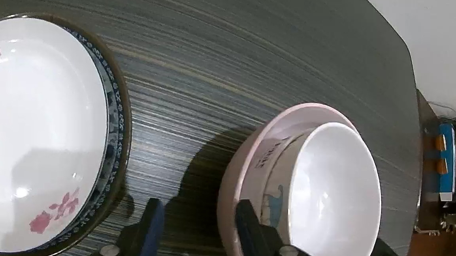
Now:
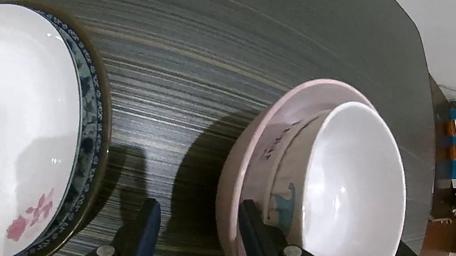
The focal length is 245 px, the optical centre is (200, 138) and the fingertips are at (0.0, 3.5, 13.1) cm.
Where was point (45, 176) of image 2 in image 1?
[70, 177]
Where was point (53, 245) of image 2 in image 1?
[73, 238]
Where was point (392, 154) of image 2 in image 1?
[369, 168]
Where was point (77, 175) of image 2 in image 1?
[100, 177]
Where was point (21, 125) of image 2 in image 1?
[45, 130]
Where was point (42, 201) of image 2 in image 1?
[66, 199]
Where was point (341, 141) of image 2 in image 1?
[323, 154]
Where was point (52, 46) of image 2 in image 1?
[78, 61]
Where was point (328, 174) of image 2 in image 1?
[312, 182]
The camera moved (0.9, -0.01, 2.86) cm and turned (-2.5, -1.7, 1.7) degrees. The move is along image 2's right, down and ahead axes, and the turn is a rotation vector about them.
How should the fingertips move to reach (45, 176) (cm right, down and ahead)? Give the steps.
In image 1: (70, 177)
Lens distortion: too large to triangulate
Depth ≈ 12.5 cm
Right of the camera ≈ -9.4 cm
Down from the camera ≈ 2.3 cm
Offset = (right, down, depth) − fingertips = (-9.4, 2.3, 12.5) − (0.0, 3.5, 13.1) = (-9.4, -1.2, -0.6) cm
Would closing now pinch that exact spot? no
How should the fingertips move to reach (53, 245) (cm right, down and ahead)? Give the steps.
In image 1: (73, 238)
Lens distortion: too large to triangulate
Depth ≈ 12.1 cm
Right of the camera ≈ -9.2 cm
Down from the camera ≈ 6.7 cm
Offset = (right, down, depth) − fingertips = (-9.2, 6.7, 12.1) − (0.0, 3.5, 13.1) = (-9.2, 3.2, -1.0) cm
Would closing now pinch that exact spot? no
